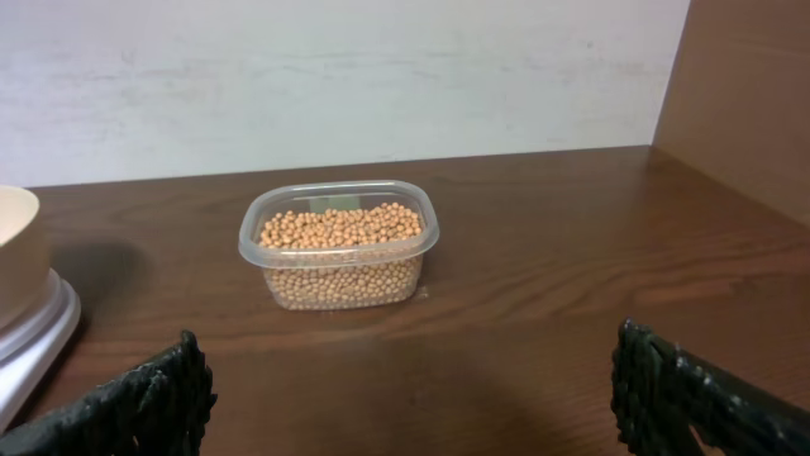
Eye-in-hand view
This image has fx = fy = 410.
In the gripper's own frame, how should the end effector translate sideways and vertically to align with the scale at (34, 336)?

26.0 centimeters to the left; 12.0 centimeters down

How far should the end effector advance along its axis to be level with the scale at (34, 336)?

Approximately 15.6 centimeters

